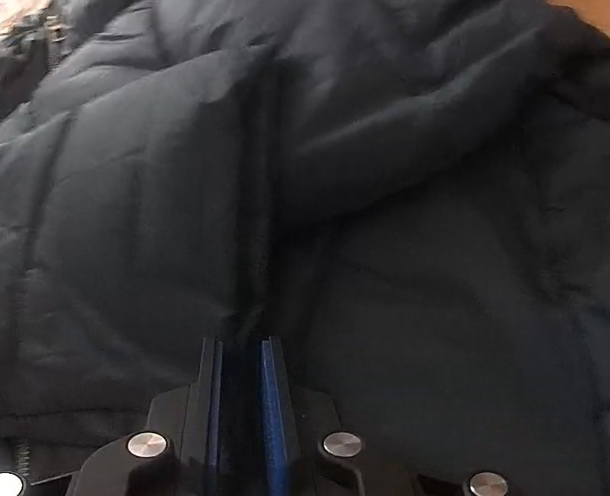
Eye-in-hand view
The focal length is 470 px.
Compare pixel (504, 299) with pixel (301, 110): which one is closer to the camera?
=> pixel (504, 299)
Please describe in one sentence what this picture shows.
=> A robotic gripper with two upright fingers is positioned before a dark, padded jacket that fills most of the view.
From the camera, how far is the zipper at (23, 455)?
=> 16.0 cm
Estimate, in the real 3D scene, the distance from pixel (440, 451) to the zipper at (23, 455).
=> 16.4 cm
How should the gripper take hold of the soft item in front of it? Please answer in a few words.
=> Gently pinch a raised fold.
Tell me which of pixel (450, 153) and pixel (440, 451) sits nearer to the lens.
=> pixel (440, 451)
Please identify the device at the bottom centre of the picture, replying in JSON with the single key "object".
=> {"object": "two-fingered gripper"}
